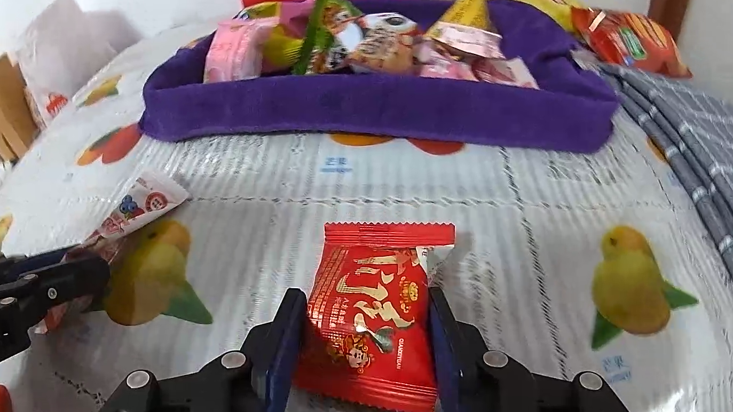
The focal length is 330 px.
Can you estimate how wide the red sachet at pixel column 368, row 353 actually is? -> 39 millimetres
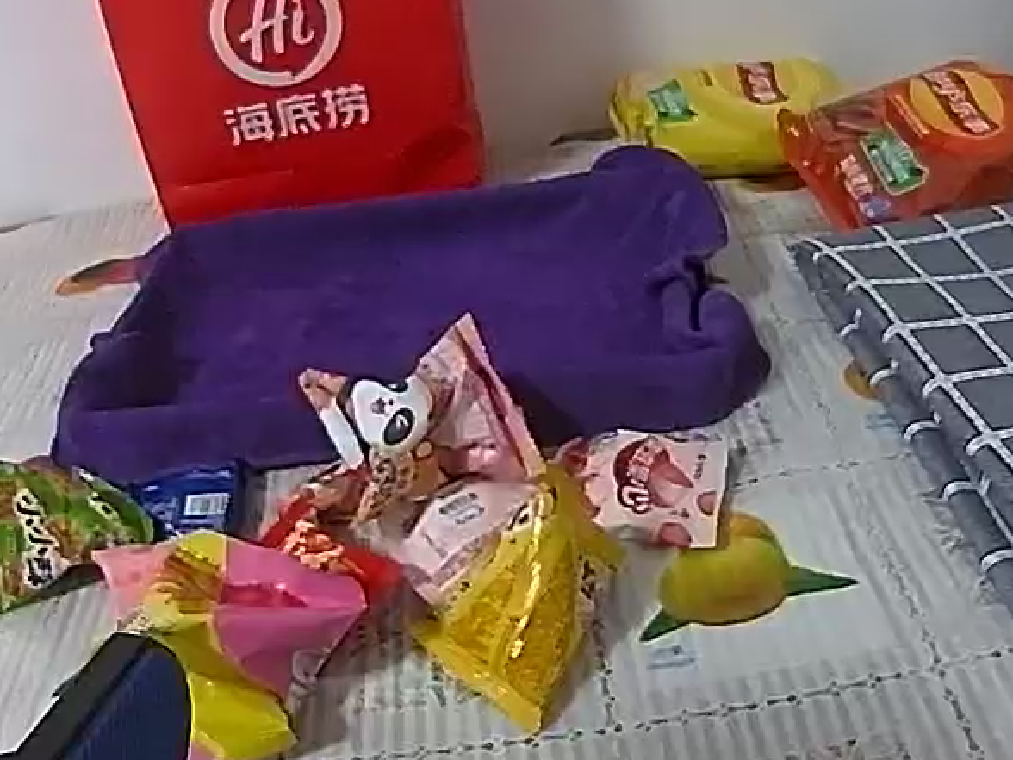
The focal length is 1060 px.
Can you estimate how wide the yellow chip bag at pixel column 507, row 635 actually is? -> 47 millimetres
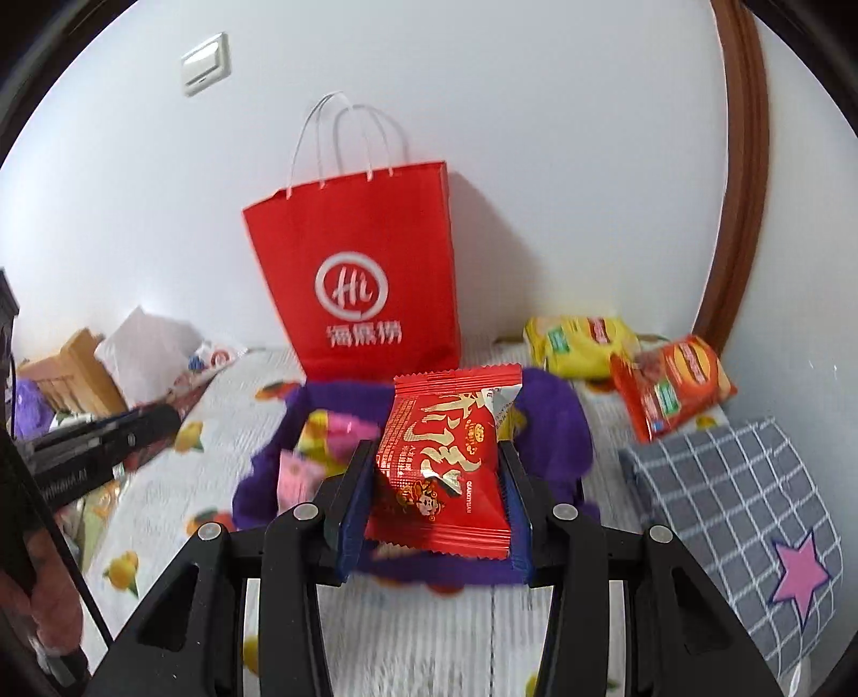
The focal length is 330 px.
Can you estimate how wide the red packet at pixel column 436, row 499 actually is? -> 40 millimetres
